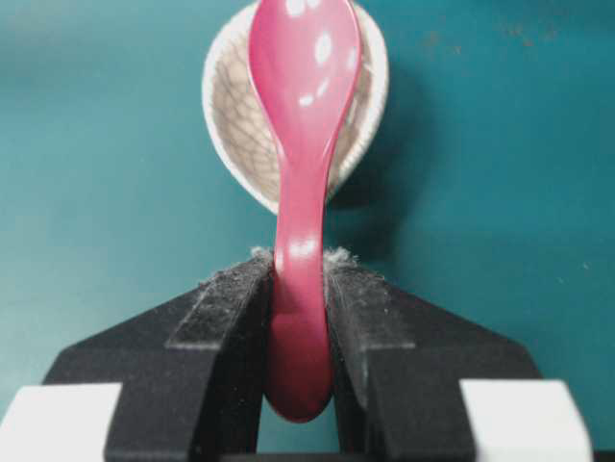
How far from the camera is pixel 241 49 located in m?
0.231

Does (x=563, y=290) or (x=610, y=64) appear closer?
(x=563, y=290)

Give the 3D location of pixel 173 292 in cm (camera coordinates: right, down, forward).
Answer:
(-4.5, 1.8, 21.4)

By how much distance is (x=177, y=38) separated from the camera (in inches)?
10.91

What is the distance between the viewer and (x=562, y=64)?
0.230m

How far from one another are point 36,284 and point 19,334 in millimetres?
19

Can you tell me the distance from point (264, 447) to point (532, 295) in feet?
0.303

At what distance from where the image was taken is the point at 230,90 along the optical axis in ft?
0.743

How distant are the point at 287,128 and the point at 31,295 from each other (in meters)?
0.118

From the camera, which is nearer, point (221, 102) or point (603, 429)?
point (603, 429)

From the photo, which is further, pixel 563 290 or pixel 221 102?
pixel 221 102

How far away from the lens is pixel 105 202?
0.787ft

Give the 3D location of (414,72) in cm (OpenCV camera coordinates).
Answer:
(4.3, -6.5, 24.2)

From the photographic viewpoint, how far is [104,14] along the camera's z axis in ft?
0.968

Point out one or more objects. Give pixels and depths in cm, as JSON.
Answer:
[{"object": "dish", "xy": [241, 126], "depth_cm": 22.5}, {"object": "glossy pink spoon", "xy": [300, 192], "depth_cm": 16.6}]

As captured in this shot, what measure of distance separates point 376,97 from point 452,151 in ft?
0.118

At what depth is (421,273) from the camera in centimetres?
20.1

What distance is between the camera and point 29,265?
23.2 centimetres
